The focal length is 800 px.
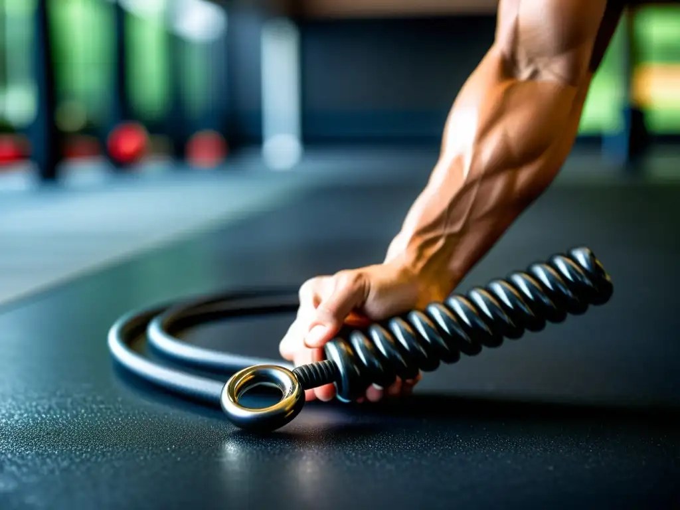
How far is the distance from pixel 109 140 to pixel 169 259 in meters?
5.96

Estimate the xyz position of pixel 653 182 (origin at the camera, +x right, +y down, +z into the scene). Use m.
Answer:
(2.43, -0.56, 6.19)

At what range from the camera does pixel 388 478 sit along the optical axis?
0.74 meters

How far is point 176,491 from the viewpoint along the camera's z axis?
71 cm

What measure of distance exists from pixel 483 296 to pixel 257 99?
42.5 feet

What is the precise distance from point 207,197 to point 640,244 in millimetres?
3316

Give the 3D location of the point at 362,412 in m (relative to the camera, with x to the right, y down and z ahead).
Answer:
(0.03, 0.19, 0.96)

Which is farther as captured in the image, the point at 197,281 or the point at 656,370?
the point at 197,281

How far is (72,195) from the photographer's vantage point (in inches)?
215

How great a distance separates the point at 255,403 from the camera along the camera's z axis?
982 millimetres

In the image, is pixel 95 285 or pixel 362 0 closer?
pixel 95 285

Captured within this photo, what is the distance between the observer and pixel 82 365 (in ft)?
4.04

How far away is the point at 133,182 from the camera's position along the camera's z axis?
6977 millimetres

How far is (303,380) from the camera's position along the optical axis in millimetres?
878

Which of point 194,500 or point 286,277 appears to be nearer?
point 194,500

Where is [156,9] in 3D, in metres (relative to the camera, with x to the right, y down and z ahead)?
(-2.35, -3.14, 10.22)

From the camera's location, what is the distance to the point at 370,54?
44.0 ft

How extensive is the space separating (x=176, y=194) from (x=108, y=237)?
102 inches

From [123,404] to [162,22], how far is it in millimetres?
10249

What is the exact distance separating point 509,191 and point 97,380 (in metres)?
0.63

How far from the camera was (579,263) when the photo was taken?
933mm

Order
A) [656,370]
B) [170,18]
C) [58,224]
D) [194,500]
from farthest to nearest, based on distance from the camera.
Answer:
[170,18] → [58,224] → [656,370] → [194,500]

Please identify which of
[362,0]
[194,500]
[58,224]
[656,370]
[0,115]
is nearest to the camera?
[194,500]
